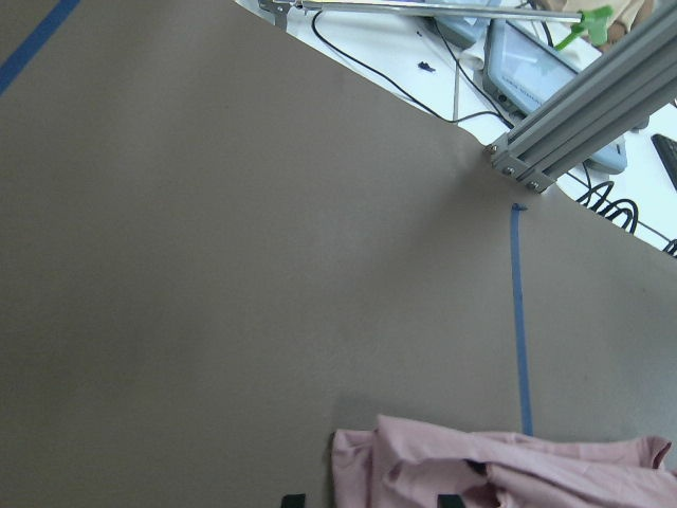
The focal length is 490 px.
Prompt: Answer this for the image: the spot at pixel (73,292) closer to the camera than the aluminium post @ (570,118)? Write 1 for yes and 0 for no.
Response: 1

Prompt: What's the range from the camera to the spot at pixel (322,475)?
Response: 27 centimetres

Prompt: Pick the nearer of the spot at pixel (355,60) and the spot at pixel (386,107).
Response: the spot at pixel (386,107)

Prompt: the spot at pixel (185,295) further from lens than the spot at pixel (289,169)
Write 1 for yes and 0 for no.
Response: 0

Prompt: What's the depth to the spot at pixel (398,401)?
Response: 32 centimetres

